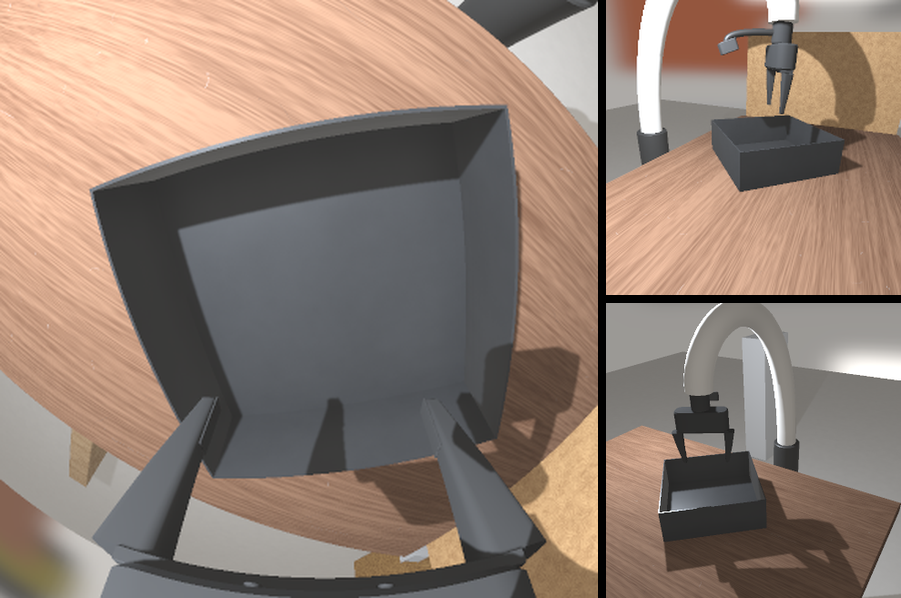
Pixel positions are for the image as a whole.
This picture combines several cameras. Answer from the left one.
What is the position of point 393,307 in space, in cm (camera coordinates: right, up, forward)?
(8.0, -0.8, 27.1)

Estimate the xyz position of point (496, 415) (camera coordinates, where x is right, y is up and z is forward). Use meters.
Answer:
(0.155, -0.096, 0.219)

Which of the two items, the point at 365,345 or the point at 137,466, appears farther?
the point at 137,466

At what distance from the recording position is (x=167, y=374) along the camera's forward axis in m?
0.228

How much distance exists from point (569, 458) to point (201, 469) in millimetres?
569

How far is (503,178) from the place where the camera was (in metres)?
0.159

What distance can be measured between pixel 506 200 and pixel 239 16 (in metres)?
0.236

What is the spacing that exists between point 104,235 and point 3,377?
2525 mm

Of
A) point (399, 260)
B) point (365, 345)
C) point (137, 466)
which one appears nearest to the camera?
point (399, 260)

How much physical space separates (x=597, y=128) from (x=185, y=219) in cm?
161.6

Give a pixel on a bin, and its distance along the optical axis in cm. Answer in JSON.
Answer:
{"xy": [326, 283], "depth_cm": 26.6}

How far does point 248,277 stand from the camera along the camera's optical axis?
0.269m

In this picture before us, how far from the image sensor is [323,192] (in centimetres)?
23.8

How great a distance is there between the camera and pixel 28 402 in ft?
5.562

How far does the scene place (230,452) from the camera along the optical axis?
0.927 ft

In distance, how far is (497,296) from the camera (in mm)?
198

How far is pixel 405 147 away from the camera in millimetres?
219

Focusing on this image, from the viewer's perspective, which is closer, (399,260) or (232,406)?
(399,260)
